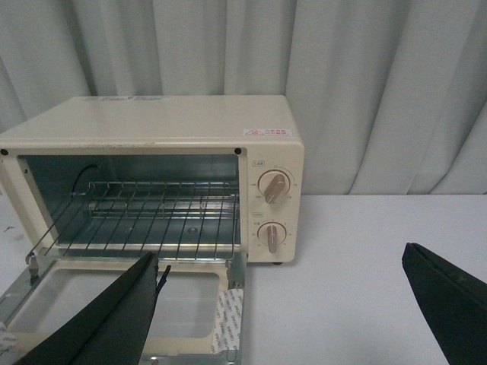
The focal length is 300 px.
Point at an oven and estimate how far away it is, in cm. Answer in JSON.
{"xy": [112, 179], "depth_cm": 53.3}
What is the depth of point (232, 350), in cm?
31.4
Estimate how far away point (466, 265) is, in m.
0.448
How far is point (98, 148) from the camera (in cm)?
33.0
